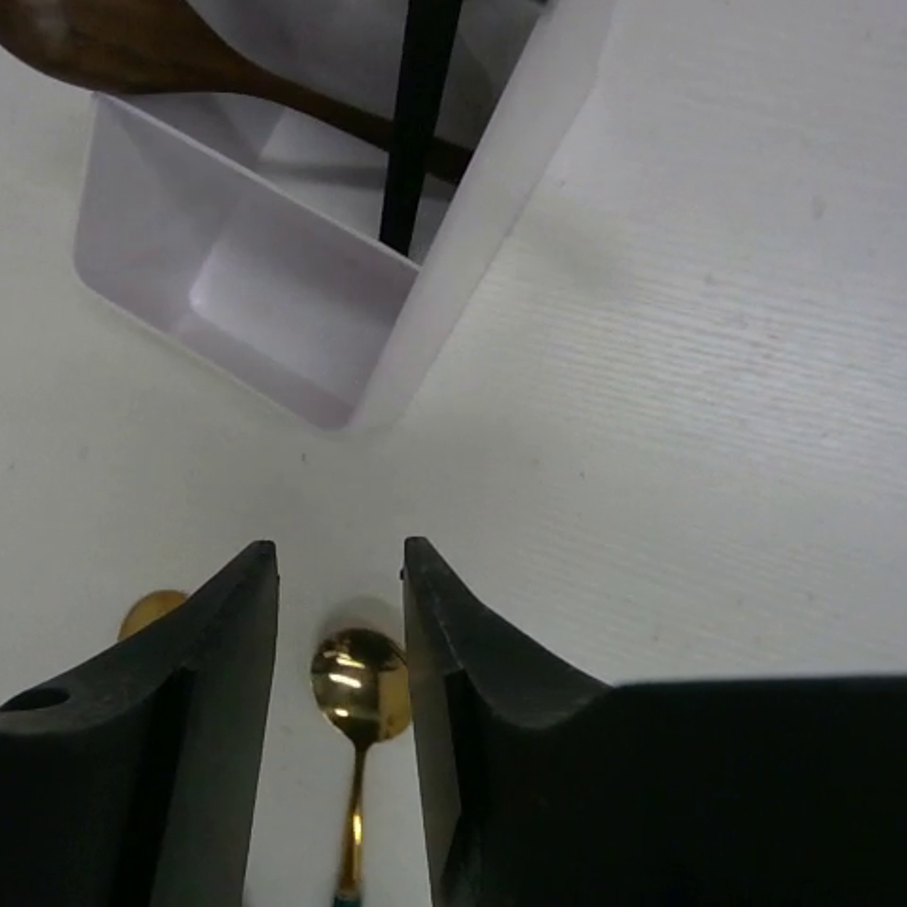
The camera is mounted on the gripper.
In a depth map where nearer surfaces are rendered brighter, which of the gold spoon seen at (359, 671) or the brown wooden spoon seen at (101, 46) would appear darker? the gold spoon
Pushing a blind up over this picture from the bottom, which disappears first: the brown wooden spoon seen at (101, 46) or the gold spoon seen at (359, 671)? the gold spoon
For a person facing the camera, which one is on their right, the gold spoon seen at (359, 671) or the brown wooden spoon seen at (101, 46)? the brown wooden spoon
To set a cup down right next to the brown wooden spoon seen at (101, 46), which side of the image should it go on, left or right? left
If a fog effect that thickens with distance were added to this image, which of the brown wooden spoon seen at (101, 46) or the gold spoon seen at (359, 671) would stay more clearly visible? the brown wooden spoon
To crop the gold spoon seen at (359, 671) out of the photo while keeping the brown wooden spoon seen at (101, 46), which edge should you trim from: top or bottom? bottom
